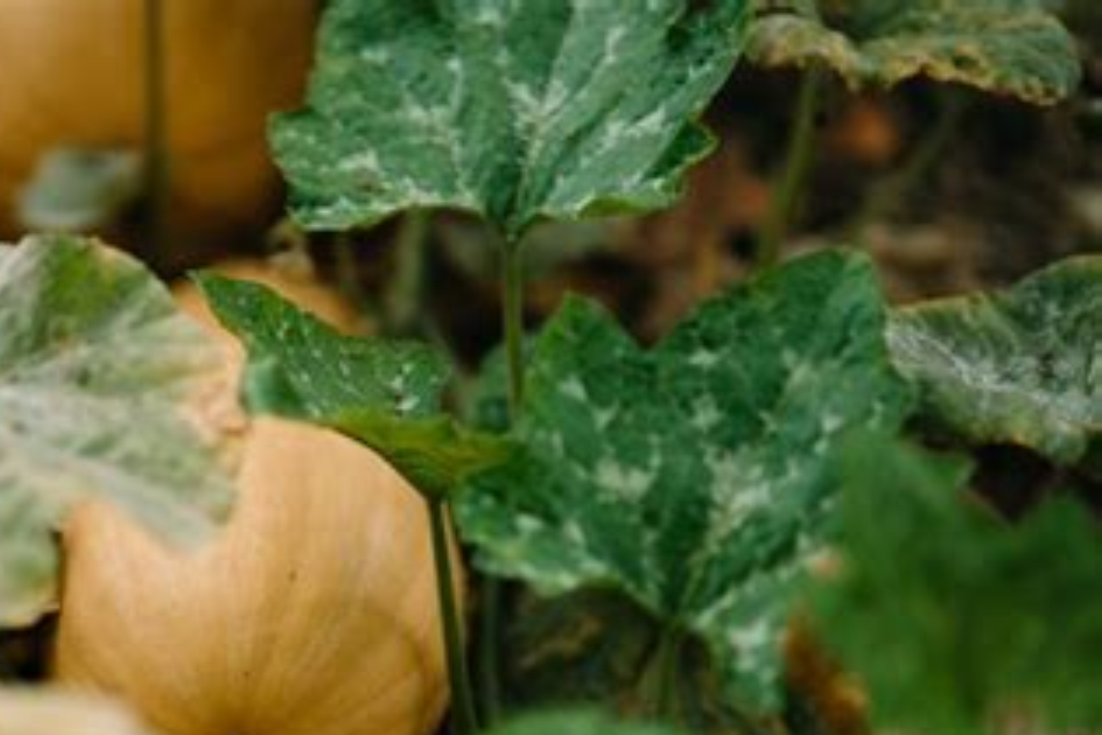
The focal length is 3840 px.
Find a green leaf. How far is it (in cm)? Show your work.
Pixel: (694, 456)
Opposite edges: (530, 582), (879, 306)
Size in the image = √((879 - 530)² + (582 - 306)²) = 445 px
True size ≈ 14.9 cm
Distance = focal length × true size / size in the image = 3840 × 14.9 / 445 = 128.6 cm
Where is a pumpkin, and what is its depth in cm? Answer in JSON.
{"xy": [271, 638], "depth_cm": 142.3}
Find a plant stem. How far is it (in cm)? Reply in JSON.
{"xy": [453, 631], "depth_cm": 139.6}
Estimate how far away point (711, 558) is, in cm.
127.5
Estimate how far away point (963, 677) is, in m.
1.120
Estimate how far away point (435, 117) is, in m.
1.422
